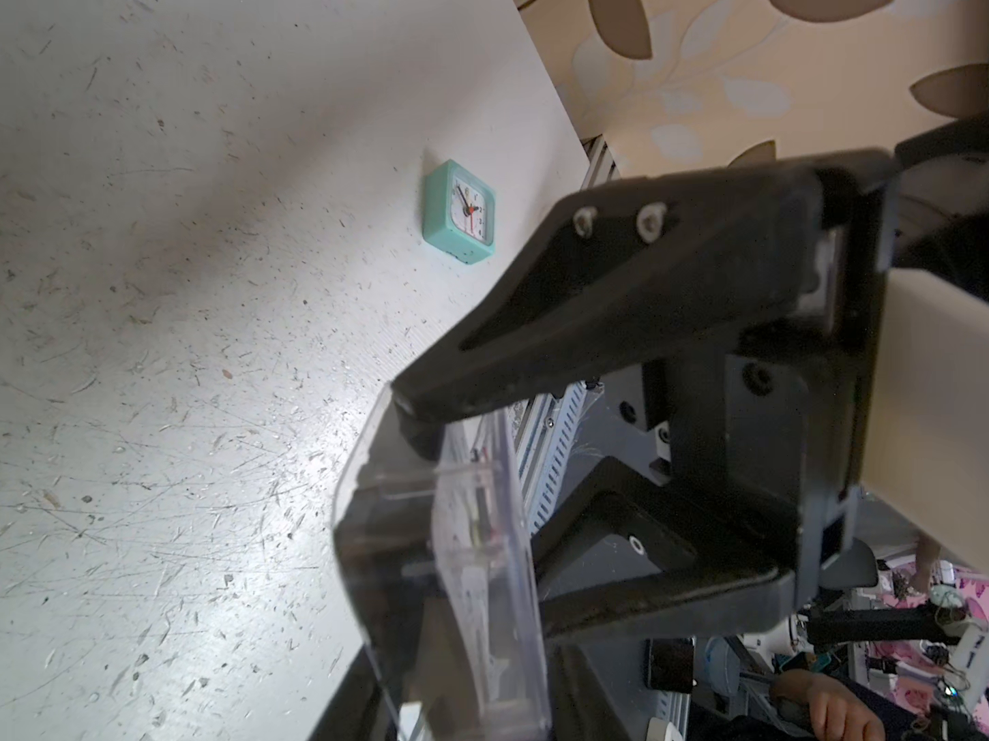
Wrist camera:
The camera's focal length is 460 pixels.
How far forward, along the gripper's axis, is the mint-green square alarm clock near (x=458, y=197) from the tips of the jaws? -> About 347 mm.
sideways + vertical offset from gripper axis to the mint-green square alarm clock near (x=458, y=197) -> Left 11 mm, then up 64 mm.
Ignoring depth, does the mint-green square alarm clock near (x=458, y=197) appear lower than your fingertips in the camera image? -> No.
